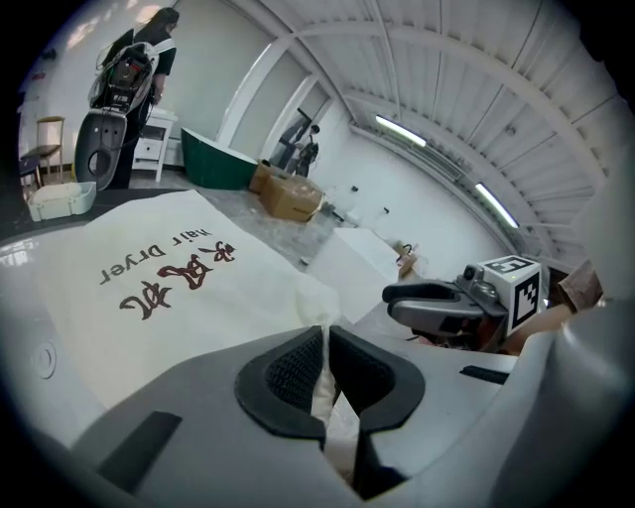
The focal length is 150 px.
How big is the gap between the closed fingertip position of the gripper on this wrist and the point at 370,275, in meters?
1.213

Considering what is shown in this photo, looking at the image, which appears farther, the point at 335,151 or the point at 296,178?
the point at 335,151

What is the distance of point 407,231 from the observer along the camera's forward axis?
12.632ft

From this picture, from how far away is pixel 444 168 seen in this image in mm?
2706

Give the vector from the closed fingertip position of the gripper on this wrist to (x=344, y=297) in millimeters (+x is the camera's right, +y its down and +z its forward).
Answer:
(193, 367, 1293)

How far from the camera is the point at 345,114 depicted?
322.7 centimetres

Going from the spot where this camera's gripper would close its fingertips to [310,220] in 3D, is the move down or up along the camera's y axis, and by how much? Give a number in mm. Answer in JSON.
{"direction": "up", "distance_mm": 708}

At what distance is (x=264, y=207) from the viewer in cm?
225.4

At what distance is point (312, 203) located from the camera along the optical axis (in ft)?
8.183

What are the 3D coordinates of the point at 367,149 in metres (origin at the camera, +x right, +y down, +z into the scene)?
(1.319, -3.149, 3.926)

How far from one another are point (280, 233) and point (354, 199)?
3.241 meters

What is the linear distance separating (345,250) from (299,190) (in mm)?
1468

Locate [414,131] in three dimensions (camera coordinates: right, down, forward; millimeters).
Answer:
(2052, -2778, 2554)

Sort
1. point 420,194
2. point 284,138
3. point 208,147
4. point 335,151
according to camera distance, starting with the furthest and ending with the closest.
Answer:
1. point 335,151
2. point 420,194
3. point 284,138
4. point 208,147

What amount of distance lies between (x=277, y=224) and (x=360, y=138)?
4067mm

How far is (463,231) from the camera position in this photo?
10.257 feet

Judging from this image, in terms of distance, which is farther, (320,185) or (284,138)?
(320,185)

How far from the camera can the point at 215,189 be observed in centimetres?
185.6

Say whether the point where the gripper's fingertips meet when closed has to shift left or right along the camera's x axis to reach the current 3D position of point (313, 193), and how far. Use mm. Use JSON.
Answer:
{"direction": "left", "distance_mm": 183}

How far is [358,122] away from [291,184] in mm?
3341

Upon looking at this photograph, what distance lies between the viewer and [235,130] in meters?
1.948

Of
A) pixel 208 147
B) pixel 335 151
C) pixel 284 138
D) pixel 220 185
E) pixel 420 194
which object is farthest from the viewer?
pixel 335 151

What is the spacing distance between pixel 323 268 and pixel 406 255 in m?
0.934

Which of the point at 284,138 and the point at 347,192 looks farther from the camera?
the point at 347,192

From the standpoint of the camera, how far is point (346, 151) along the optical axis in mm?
4203

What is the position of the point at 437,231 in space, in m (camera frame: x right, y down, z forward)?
(3.028, -0.584, 3.463)

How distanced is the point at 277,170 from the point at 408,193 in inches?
133.45
